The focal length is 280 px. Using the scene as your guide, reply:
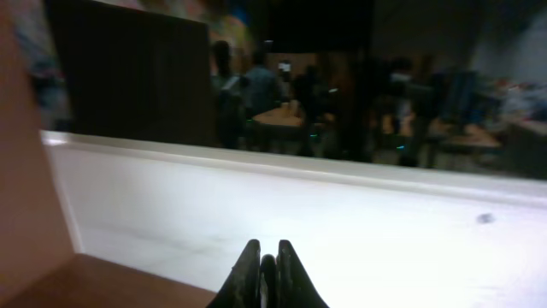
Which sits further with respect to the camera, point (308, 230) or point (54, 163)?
point (54, 163)

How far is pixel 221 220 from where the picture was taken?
665mm

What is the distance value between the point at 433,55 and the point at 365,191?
3378mm

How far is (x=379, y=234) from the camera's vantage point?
1.789ft

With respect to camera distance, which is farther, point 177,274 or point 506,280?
point 177,274

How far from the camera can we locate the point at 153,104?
1.117 metres

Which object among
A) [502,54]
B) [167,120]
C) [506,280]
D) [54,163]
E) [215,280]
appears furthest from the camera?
[502,54]

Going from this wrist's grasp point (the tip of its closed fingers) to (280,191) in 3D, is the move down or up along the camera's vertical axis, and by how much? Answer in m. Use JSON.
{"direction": "down", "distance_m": 0.045}

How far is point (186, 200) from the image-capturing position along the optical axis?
683mm

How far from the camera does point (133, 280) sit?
78.9 cm

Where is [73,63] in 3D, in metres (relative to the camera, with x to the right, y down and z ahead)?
(-0.583, -0.265, 0.813)

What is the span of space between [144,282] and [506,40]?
3.936 m

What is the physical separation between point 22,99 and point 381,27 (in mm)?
3496

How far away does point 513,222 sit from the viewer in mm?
462

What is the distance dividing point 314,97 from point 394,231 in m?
2.197

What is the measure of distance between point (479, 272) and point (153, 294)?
0.754 metres

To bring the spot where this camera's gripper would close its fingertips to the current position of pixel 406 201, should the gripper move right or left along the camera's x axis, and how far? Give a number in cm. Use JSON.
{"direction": "right", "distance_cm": 25.1}

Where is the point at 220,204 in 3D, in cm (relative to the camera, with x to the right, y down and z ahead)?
(-12.0, 12.1, 65.4)

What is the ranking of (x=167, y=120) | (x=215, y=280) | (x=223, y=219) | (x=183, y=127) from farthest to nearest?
(x=183, y=127), (x=167, y=120), (x=215, y=280), (x=223, y=219)

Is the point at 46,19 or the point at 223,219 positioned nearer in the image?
the point at 223,219

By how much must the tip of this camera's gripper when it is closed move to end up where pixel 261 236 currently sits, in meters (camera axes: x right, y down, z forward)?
(-0.021, 0.157, 0.546)

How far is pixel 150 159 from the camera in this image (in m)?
0.685

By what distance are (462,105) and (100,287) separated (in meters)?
2.878

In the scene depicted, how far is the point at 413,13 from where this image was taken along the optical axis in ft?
10.275

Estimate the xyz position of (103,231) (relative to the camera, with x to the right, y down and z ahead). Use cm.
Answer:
(-50.2, 23.4, 82.6)

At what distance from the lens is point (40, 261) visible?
2.579ft

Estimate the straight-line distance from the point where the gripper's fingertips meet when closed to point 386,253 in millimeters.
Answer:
538
